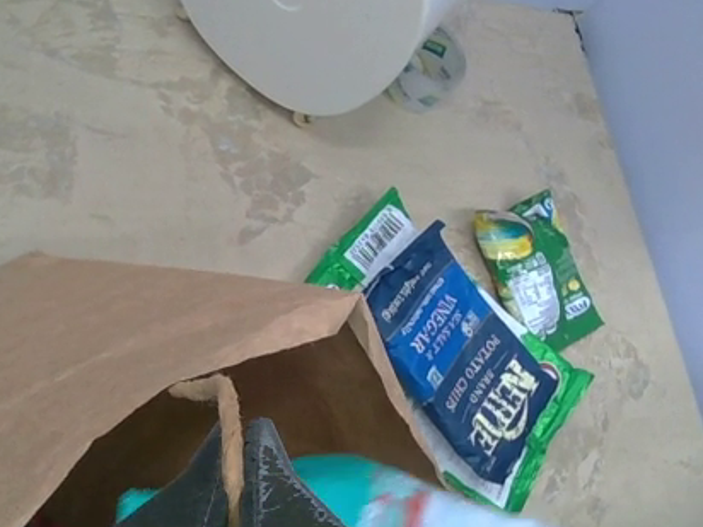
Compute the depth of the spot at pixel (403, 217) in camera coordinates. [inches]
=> ~26 inches
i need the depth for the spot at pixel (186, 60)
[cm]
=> ~63 centimeters
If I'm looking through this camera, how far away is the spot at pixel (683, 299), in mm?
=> ~914 millimeters
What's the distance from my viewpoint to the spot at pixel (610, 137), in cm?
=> ~95 centimeters
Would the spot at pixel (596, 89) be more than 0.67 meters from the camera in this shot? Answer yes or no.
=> yes
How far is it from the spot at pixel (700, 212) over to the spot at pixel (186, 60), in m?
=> ~0.67 meters
